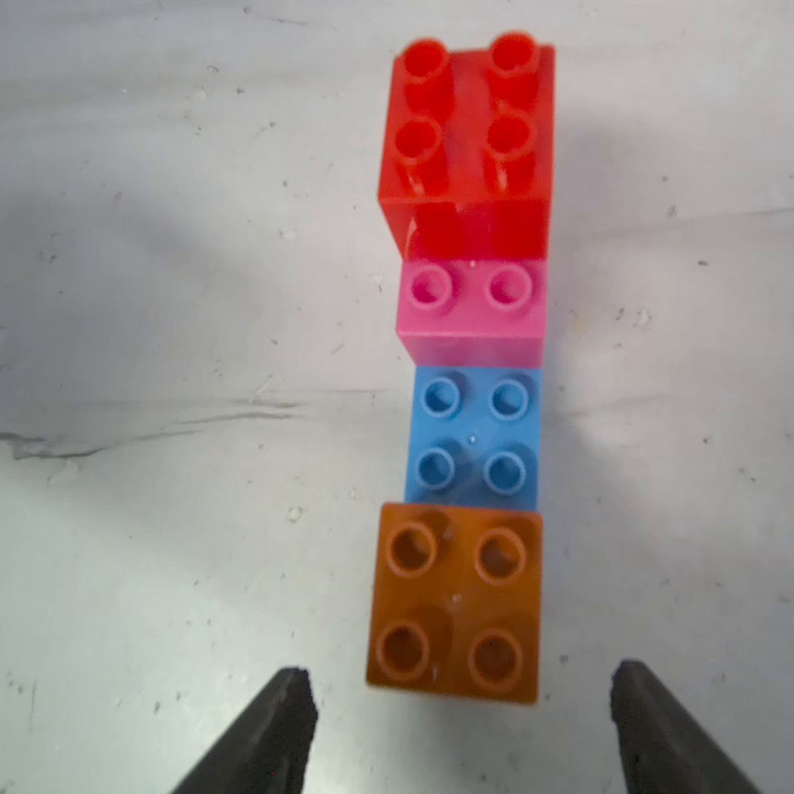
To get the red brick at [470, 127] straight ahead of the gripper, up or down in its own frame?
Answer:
up
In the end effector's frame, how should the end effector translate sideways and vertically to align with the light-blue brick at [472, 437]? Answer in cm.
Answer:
right 0.3 cm; up 3.3 cm
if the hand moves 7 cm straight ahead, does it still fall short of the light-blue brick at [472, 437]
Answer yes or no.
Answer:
no
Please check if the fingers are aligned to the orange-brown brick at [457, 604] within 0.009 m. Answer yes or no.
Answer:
no
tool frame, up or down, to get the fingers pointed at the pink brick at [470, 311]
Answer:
up
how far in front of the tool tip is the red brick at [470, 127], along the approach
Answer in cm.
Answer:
4.1 cm
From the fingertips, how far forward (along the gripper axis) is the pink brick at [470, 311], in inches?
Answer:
1.5 in
